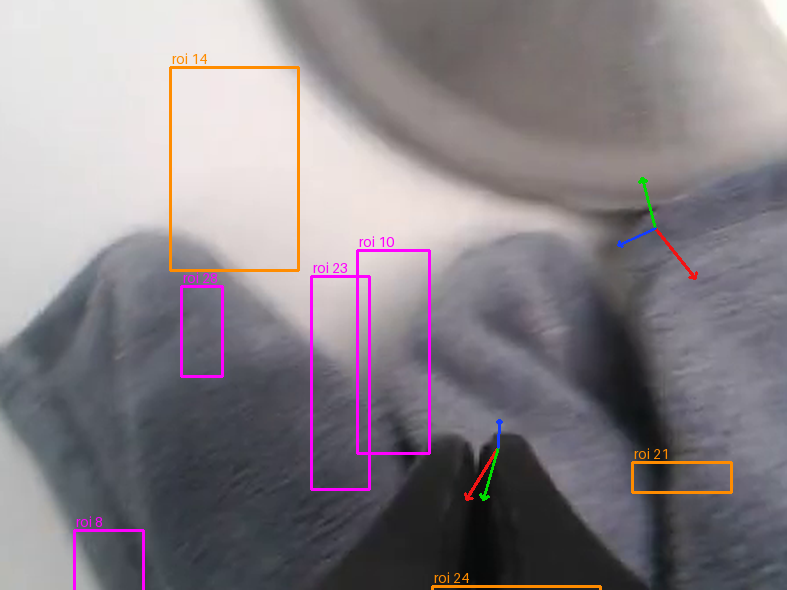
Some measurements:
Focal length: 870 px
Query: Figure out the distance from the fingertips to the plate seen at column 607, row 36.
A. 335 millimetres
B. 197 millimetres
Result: B
